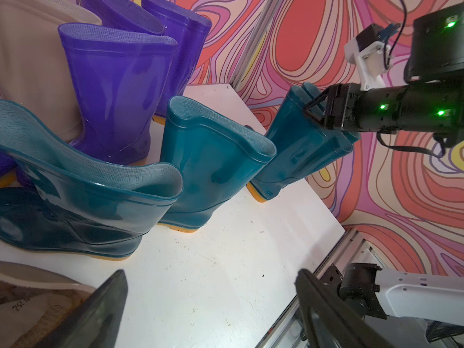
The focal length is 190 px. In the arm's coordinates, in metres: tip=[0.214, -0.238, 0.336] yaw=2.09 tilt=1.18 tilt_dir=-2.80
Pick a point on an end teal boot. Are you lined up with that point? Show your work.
End teal boot: at (219, 152)
Spot straight below the gripper: (135, 320)
Error right in the image ≈ 0.049 m
Error up in the image ≈ 0.173 m
Image right, in the arm's axes = (cos(yaw), sin(yaw)) = (cos(2.09), sin(2.09)) = (-0.496, 0.868)
Image up, in the arm's axes = (-sin(yaw), cos(yaw)) = (-0.868, -0.496)
Move = error right × image right + error up × image up = 0.049 × (-0.496, 0.868) + 0.173 × (-0.868, -0.496) = (-0.174, -0.043) m
Goal = tip + move = (0.214, -0.238) + (-0.174, -0.043) = (0.040, -0.281) m
Length of the move = √((-0.174)² + (-0.043)²) = 0.179 m
Lined up (within 0.02 m)? 0.179 ≥ 0.02, so no
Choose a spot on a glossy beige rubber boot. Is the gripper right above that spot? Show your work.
Glossy beige rubber boot: at (16, 25)
Spot straight below the gripper: (135, 320)
Error right in the image ≈ -0.246 m
Error up in the image ≈ 0.287 m
Image right, in the arm's axes = (cos(yaw), sin(yaw)) = (cos(2.09), sin(2.09)) = (-0.496, 0.868)
Image up, in the arm's axes = (-sin(yaw), cos(yaw)) = (-0.868, -0.496)
Move = error right × image right + error up × image up = -0.246 × (-0.496, 0.868) + 0.287 × (-0.868, -0.496) = (-0.127, -0.356) m
Goal = tip + move = (0.214, -0.238) + (-0.127, -0.356) = (0.087, -0.594) m
Length of the move = √((-0.127)² + (-0.356)²) = 0.378 m
Lined up (within 0.02 m)? 0.378 ≥ 0.02, so no
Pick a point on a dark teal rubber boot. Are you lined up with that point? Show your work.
Dark teal rubber boot: at (309, 146)
Spot straight below the gripper: (135, 320)
Error right in the image ≈ 0.261 m
Error up in the image ≈ 0.268 m
Image right, in the arm's axes = (cos(yaw), sin(yaw)) = (cos(2.09), sin(2.09)) = (-0.496, 0.868)
Image up, in the arm's axes = (-sin(yaw), cos(yaw)) = (-0.868, -0.496)
Move = error right × image right + error up × image up = 0.261 × (-0.496, 0.868) + 0.268 × (-0.868, -0.496) = (-0.362, 0.094) m
Goal = tip + move = (0.214, -0.238) + (-0.362, 0.094) = (-0.148, -0.144) m
Length of the move = √((-0.362)² + 0.094²) = 0.374 m
Lined up (within 0.02 m)? 0.374 ≥ 0.02, so no
